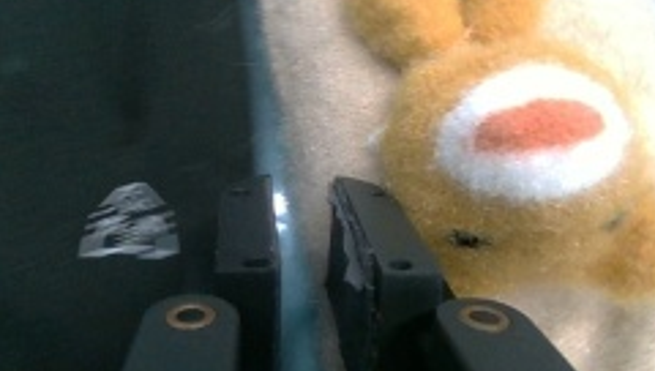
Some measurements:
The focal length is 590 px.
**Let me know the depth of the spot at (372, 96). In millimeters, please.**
I'd say 113 mm.

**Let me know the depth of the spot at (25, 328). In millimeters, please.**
I'd say 102 mm.

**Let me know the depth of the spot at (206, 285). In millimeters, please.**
I'd say 106 mm.

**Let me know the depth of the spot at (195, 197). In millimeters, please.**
I'd say 109 mm.

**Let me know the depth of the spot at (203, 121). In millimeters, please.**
I'd say 113 mm.

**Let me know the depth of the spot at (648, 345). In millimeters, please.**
I'd say 100 mm.

